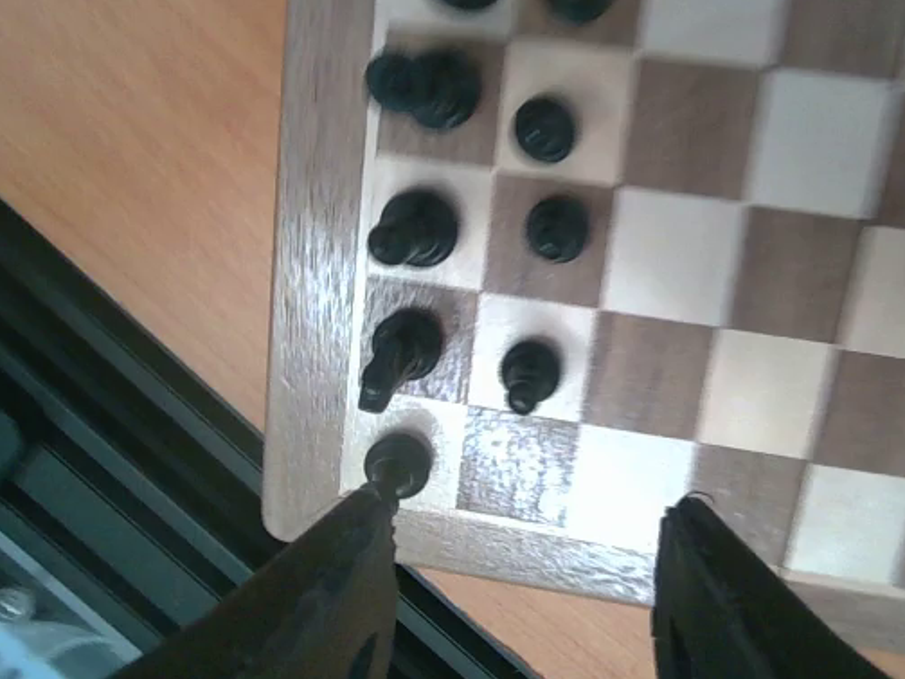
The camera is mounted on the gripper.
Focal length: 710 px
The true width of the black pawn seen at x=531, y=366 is 0.6 inches.
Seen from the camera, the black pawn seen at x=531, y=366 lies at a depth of 6.8 inches.
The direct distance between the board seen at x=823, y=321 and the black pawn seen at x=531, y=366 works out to 2.8 inches.
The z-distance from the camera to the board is 6.7 inches.
